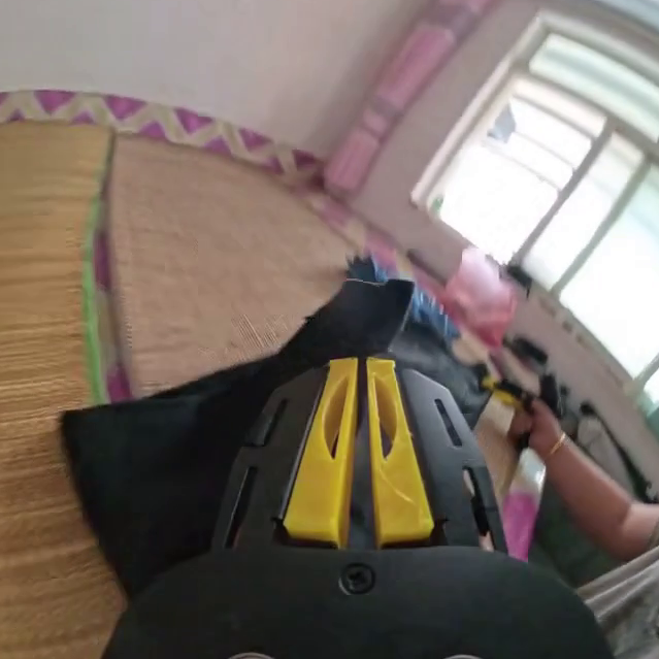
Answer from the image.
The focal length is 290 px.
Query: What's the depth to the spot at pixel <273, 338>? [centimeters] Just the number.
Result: 47.0
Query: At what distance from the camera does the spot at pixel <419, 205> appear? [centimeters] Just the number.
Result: 168.8
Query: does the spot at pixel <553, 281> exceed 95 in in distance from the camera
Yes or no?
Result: no
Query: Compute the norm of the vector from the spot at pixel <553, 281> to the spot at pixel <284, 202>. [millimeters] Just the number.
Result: 1482
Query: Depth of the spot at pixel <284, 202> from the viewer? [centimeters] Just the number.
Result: 122.8
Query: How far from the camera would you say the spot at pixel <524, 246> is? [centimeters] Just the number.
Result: 139.8
